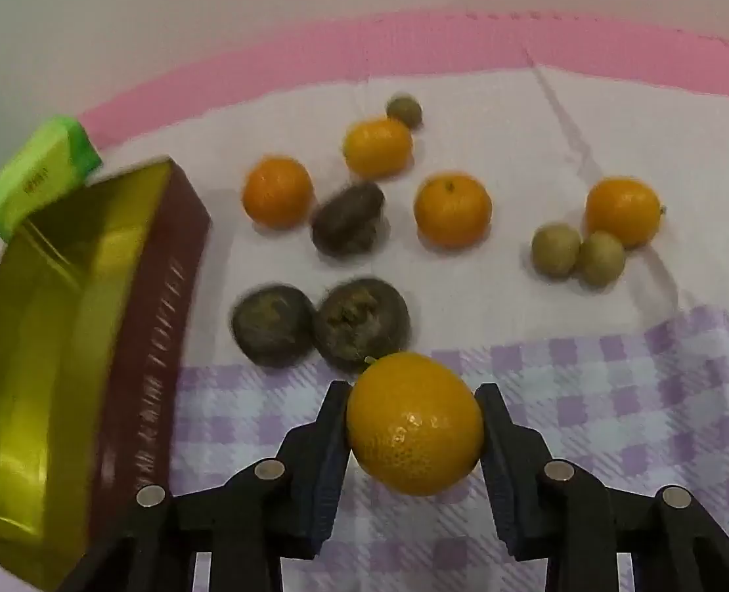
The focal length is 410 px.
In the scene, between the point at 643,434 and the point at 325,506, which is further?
the point at 643,434

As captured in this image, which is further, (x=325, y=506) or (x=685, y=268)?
(x=685, y=268)

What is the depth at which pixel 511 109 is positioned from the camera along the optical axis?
9.98 inches

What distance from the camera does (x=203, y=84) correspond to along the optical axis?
36.7 cm

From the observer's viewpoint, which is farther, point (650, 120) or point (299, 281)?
point (650, 120)

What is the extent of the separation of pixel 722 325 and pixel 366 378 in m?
0.158

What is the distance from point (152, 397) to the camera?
0.522 feet

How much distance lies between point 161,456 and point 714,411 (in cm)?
23.6

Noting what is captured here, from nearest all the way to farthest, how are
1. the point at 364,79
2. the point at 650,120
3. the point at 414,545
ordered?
the point at 414,545, the point at 650,120, the point at 364,79

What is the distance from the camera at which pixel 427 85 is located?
286 millimetres

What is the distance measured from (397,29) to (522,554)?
44.4cm

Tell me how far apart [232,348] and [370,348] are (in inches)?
2.92

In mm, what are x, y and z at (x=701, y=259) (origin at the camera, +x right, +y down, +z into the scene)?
(182, -19, 164)

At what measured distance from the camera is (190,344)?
0.638ft

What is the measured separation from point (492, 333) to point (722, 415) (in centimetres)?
10.9

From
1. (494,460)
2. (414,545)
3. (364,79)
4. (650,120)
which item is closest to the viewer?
(494,460)

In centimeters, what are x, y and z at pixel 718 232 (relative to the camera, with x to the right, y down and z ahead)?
(21.0, -3.8, 17.1)

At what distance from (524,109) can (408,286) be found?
0.170 meters

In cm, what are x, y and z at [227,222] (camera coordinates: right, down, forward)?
(-8.5, -4.4, 23.7)

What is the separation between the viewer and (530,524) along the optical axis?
6.3 centimetres

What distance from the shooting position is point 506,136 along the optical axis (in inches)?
9.35

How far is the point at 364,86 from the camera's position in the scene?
29.9 centimetres

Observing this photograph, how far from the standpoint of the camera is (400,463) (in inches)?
3.60
